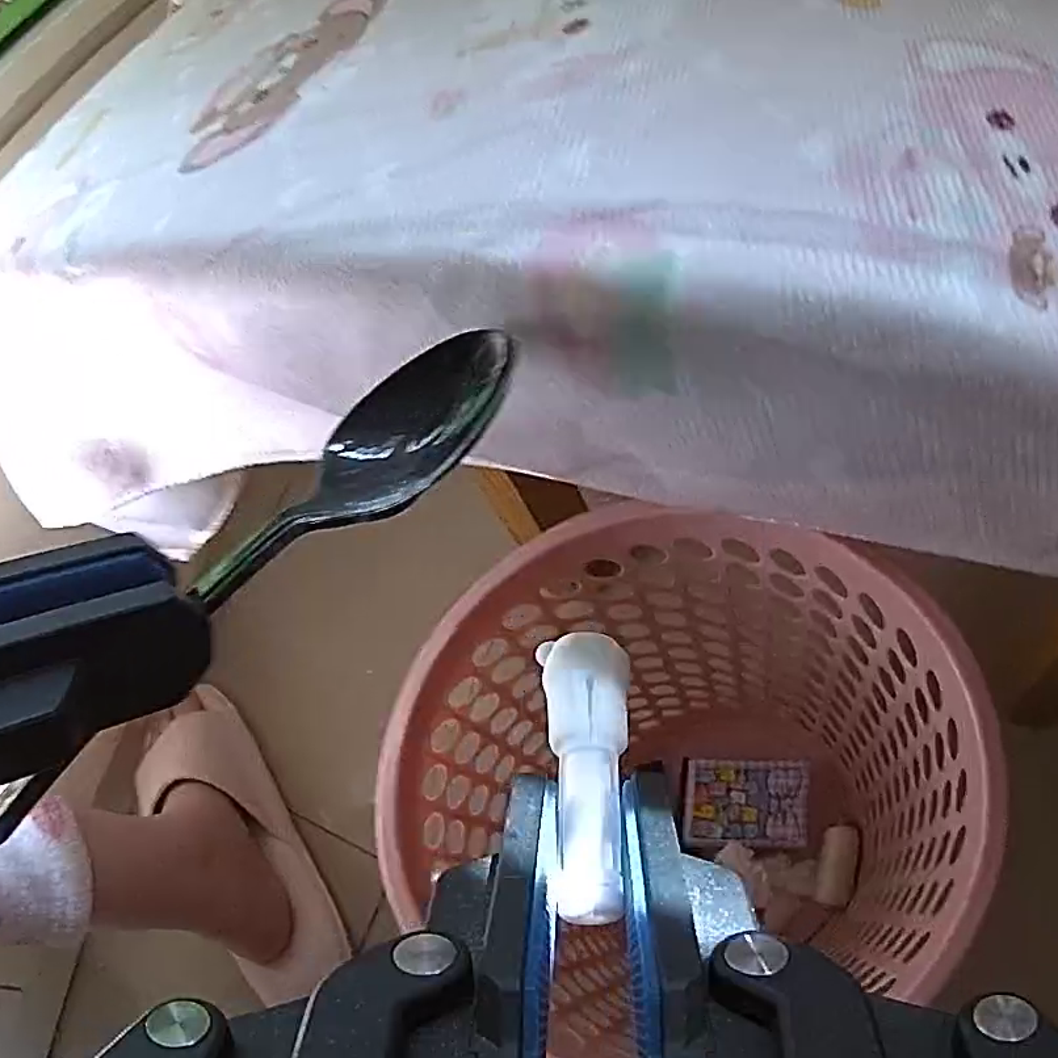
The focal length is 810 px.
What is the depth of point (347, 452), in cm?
12.2
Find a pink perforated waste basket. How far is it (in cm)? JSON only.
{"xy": [931, 702], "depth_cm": 31.1}
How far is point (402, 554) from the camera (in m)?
0.63
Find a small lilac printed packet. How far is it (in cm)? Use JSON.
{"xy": [750, 801], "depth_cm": 46.2}
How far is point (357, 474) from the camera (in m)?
0.12
